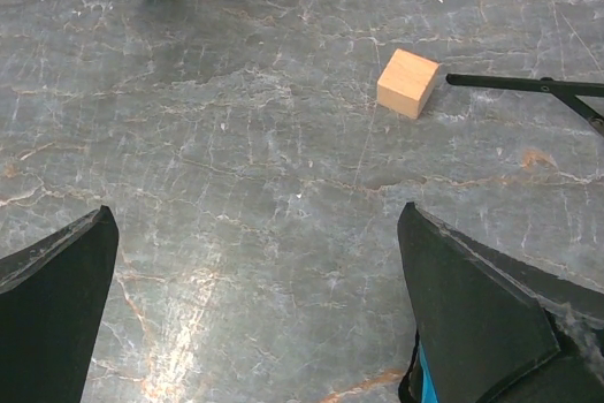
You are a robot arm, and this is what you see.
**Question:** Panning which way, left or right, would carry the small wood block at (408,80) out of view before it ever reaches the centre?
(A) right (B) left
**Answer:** B

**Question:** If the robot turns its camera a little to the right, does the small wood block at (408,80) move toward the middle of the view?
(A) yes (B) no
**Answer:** A

